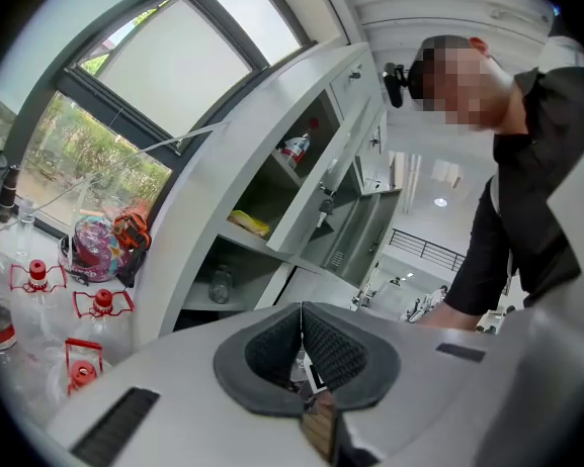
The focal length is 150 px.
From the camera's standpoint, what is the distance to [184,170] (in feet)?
2.20

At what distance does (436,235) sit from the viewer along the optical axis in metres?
4.86

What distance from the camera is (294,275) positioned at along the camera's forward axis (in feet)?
1.66

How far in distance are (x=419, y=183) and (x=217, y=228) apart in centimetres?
658.5

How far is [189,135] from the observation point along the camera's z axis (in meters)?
0.48

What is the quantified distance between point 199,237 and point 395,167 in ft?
19.38

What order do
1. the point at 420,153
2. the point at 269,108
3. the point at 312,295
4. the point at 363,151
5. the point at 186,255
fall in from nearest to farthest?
the point at 186,255 → the point at 269,108 → the point at 363,151 → the point at 312,295 → the point at 420,153

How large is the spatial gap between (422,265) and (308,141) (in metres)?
7.32

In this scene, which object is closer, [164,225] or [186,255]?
[186,255]

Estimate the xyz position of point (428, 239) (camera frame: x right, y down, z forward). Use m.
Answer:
(5.723, 0.248, 5.048)

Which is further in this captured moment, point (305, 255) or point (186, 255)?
point (305, 255)

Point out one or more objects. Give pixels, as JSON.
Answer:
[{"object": "open locker", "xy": [263, 219]}]

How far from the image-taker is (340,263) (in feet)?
2.04

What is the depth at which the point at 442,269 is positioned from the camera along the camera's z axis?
4.53 metres

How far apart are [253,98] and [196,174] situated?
468mm

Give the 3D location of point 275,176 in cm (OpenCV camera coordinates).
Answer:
(-5.4, -18.6, 47.9)

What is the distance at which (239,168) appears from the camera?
27.2 cm

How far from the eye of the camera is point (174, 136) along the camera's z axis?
66.8 centimetres
